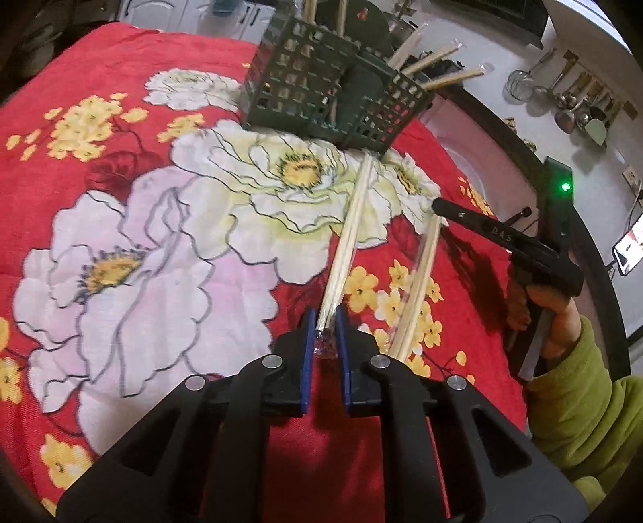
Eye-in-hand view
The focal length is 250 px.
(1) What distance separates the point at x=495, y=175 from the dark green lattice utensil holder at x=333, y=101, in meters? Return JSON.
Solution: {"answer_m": 0.440}
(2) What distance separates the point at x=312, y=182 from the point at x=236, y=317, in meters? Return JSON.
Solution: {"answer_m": 0.116}
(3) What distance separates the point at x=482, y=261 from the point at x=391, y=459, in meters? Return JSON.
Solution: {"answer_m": 0.301}
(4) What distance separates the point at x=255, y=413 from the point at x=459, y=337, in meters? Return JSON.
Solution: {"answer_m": 0.177}
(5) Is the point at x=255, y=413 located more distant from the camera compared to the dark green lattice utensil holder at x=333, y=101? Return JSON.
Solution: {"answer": false}
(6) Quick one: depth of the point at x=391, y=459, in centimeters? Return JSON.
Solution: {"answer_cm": 4.1}
